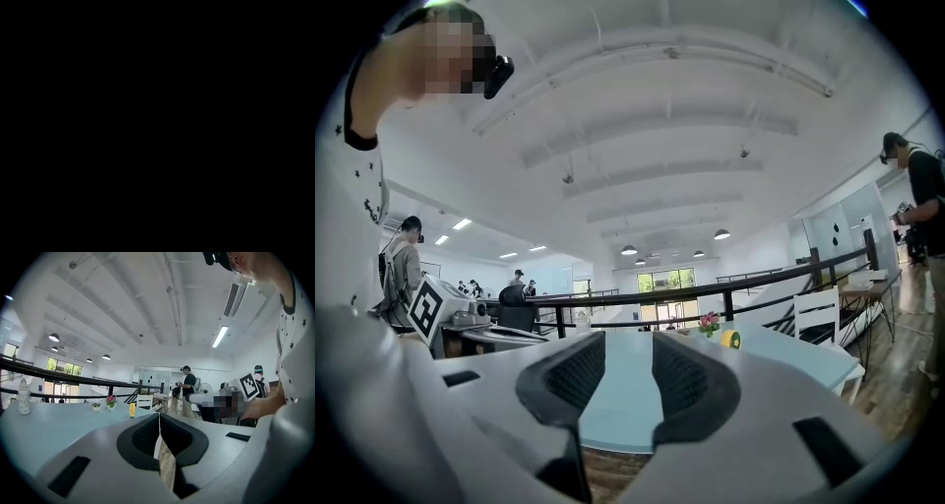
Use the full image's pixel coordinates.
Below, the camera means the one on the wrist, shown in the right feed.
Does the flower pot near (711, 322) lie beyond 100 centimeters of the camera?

No

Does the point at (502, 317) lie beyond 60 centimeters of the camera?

Yes

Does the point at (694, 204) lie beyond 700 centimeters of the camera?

No

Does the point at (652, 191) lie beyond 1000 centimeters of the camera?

No

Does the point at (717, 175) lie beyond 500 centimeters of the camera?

No

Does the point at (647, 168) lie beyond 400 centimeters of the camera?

No

